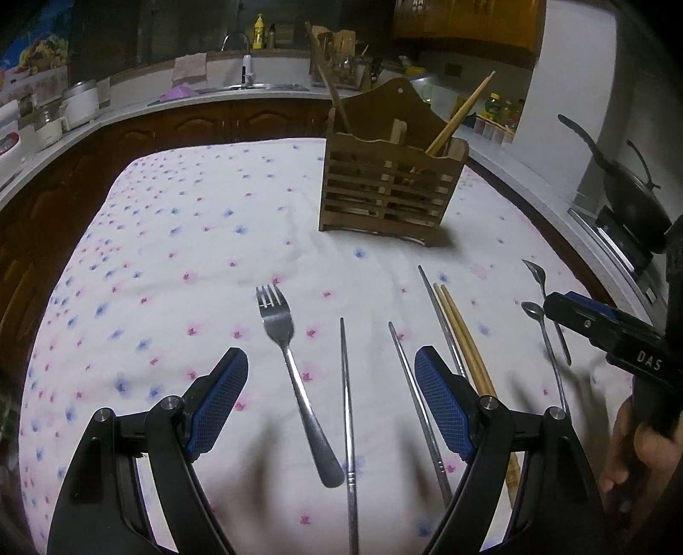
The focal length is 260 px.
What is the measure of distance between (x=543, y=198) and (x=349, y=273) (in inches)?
21.36

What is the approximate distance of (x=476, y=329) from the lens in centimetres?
22.4

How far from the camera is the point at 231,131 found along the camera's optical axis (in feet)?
3.348

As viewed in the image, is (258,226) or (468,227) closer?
(258,226)

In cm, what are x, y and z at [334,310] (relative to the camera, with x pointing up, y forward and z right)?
(-2.5, 22.1, 0.5)

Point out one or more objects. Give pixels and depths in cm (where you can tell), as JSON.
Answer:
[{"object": "curved faucet", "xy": [247, 70], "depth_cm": 109.3}, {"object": "black pan", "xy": [632, 192]}, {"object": "wooden caddy", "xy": [390, 183], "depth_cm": 25.4}]

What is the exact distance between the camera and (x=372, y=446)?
14.6 cm

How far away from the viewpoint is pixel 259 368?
176 millimetres

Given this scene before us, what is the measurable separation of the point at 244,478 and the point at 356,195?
0.878ft

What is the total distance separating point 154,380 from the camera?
0.152m

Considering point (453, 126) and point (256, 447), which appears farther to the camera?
point (453, 126)

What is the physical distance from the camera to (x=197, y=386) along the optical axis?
0.260ft

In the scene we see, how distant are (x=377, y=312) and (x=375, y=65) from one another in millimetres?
1604

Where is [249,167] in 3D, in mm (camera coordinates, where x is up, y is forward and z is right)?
(190, 402, -134)

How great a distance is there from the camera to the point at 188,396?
74mm

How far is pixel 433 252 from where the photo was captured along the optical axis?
29.8 centimetres

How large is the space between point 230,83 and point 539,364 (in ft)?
6.013

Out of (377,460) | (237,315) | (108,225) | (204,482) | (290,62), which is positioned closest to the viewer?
(204,482)
